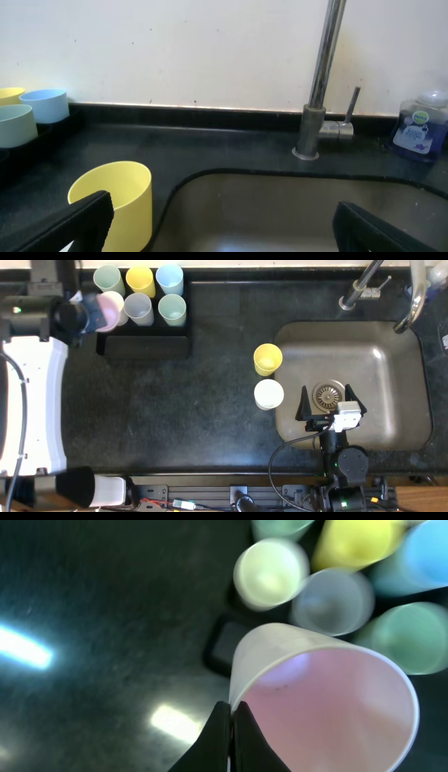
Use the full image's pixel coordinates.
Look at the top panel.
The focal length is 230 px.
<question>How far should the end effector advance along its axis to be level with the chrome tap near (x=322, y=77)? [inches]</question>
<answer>11.7 inches</answer>
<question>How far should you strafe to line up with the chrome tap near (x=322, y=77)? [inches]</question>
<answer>6.1 inches right</answer>
